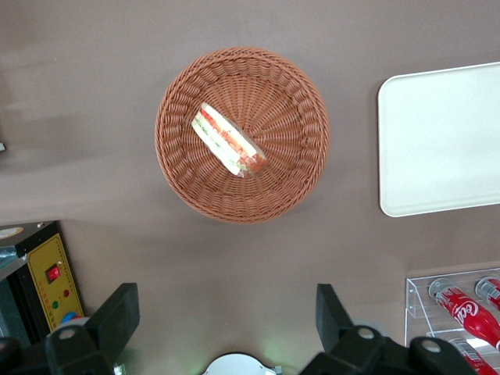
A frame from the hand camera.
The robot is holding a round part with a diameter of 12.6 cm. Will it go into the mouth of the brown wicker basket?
Yep.

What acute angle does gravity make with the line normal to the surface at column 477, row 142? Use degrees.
0

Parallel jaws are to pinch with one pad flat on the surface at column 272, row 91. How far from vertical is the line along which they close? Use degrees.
5

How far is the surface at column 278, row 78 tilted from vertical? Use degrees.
28

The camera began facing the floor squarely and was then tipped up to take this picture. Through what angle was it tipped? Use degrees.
15

